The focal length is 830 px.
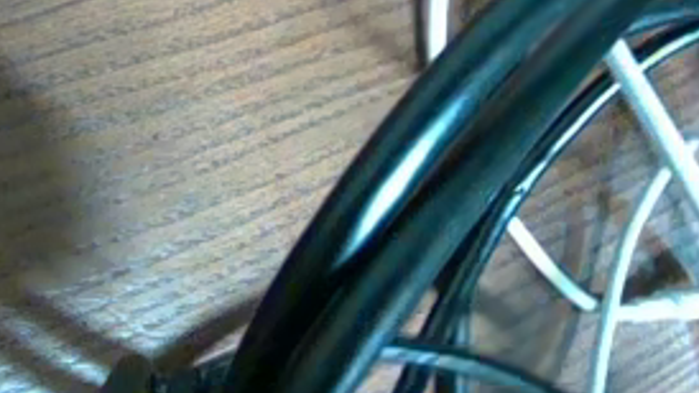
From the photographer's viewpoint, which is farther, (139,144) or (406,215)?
(139,144)

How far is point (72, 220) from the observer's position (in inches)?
4.61

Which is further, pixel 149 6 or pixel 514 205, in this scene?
pixel 514 205

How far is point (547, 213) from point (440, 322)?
0.039 m

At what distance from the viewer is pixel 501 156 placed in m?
0.074

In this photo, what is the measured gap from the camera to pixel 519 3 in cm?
7.5

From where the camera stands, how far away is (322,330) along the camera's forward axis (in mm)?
70

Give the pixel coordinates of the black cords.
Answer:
(526,34)

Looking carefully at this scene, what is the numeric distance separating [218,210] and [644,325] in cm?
10.6

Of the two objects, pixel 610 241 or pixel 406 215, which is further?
pixel 610 241

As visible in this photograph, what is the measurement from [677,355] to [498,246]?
60 millimetres

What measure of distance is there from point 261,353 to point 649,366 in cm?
14.3

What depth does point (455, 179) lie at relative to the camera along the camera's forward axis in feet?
0.237

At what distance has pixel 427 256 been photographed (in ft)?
0.234

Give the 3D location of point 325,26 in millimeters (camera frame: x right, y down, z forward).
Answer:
(-4, -29, 142)

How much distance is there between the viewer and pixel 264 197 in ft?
0.448

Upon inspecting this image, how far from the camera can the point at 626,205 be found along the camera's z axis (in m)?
0.189

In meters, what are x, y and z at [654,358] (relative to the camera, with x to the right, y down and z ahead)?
(0.064, 0.034, 0.197)
